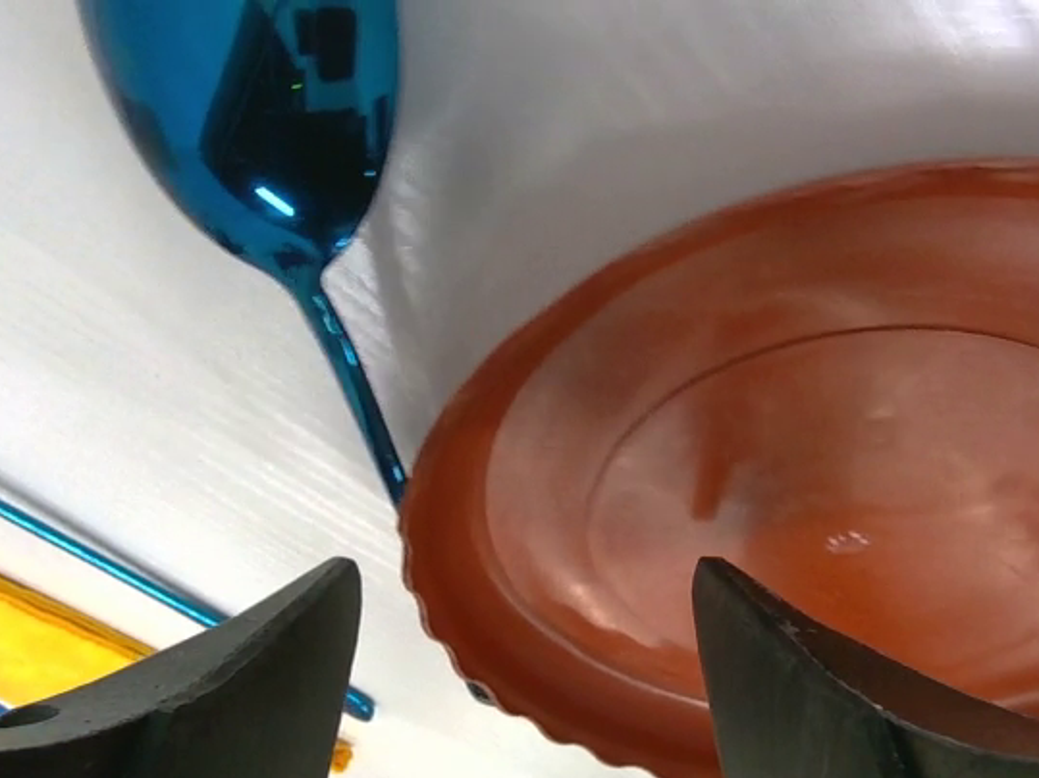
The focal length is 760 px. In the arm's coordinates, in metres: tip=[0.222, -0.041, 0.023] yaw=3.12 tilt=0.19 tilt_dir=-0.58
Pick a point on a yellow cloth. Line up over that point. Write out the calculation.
Yellow cloth: at (0, 636)
Spot straight below the gripper: (534, 524)
Offset right in the image ~ -0.165 m
Offset up in the image ~ -0.082 m
Image right, in the arm's axes = (cos(yaw), sin(yaw)) = (cos(3.12), sin(3.12)) = (-1.000, 0.022)
Image up, in the arm's axes = (-sin(yaw), cos(yaw)) = (-0.022, -1.000)
Move = offset right * image right + offset up * image up = -0.165 * (-1.000, 0.022) + (-0.082) * (-0.022, -1.000) = (0.167, 0.078) m
Target = tip + move = (0.222, -0.041) + (0.167, 0.078) = (0.389, 0.037) m
Distance to move = sqrt(0.167**2 + 0.078**2) = 0.184 m
Lined up before moving (within 0.02 m)? 0.184 >= 0.02, so no
